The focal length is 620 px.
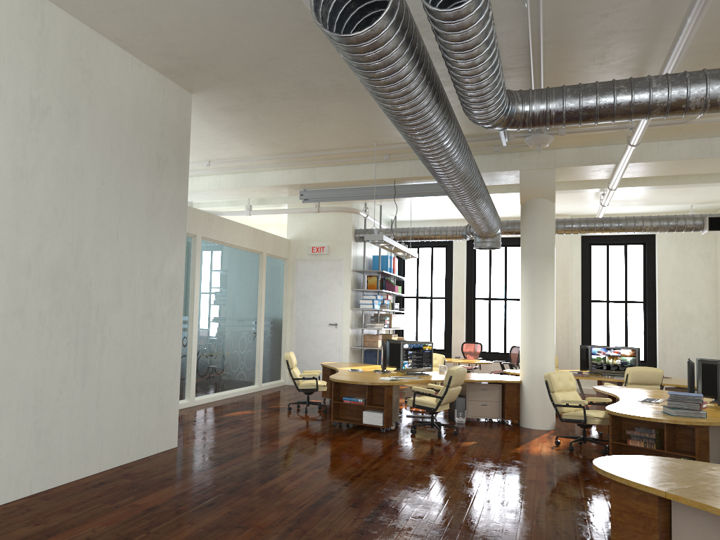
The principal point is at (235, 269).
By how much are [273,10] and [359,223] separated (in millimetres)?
9896

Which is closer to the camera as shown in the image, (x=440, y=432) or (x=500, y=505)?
(x=500, y=505)

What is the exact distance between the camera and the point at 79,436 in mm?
6056

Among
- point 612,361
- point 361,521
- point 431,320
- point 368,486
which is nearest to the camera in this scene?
point 361,521

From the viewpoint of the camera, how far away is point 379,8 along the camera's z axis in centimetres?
437

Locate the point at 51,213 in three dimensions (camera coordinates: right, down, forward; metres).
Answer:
(-1.68, -0.52, 5.71)

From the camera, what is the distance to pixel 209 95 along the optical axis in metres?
8.02

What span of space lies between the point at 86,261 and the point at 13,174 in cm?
120

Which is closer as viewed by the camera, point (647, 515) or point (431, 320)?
point (647, 515)

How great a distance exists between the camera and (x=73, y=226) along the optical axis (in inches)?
235

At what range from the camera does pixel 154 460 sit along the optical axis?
6940 millimetres

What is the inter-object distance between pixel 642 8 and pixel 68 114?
17.1 ft

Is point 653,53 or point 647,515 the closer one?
point 647,515

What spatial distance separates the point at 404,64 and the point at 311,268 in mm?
10810

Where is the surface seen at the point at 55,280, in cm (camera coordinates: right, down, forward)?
(-166, 10, 576)

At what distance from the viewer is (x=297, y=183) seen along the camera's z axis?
38.6ft

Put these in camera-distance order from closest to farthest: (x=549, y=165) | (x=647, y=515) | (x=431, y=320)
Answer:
(x=647, y=515), (x=549, y=165), (x=431, y=320)

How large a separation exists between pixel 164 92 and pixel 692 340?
46.0 ft

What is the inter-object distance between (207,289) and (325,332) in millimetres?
4177

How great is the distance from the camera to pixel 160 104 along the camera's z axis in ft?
24.0

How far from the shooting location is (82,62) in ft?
20.0

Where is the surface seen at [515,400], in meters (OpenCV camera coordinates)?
(4.60, 2.14, 10.25)

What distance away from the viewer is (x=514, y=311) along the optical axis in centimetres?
2258
